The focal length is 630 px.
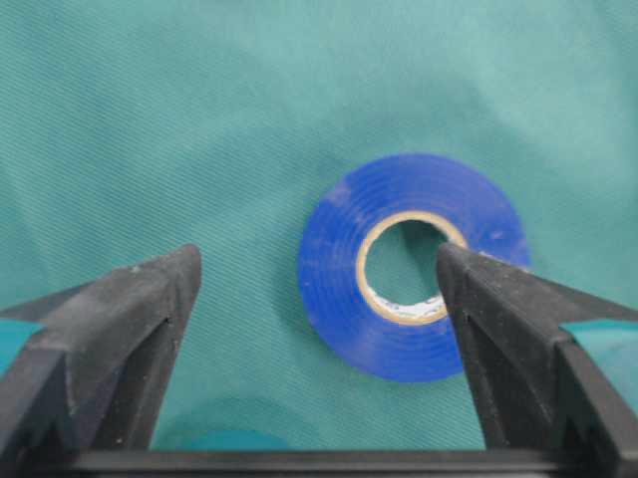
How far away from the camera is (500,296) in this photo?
12.1 cm

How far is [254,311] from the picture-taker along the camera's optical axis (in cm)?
22.7

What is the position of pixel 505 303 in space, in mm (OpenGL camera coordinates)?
(37, -13, -118)

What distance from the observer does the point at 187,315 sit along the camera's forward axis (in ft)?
0.511

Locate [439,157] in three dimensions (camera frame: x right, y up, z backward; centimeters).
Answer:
(4.2, 2.4, -20.4)

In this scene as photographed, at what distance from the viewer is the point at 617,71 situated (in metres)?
0.217

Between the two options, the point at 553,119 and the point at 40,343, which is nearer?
the point at 40,343

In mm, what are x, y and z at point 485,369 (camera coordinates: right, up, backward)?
(38, -29, -135)

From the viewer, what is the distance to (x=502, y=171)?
0.221m

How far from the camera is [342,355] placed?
0.209 metres

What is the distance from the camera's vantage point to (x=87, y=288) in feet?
0.401

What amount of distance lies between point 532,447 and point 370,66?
5.57 inches

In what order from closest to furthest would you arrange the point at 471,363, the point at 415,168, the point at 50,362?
the point at 50,362 < the point at 471,363 < the point at 415,168

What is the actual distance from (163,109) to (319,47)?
5.9cm

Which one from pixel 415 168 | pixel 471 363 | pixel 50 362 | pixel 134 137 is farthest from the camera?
pixel 134 137

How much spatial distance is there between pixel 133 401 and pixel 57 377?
41mm

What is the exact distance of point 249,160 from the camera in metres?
0.224

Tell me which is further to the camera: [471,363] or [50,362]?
[471,363]

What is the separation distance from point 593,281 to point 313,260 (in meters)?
0.100

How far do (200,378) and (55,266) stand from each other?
0.066 m

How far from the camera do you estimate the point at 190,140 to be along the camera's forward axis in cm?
22.4

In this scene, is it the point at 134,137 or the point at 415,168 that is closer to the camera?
the point at 415,168
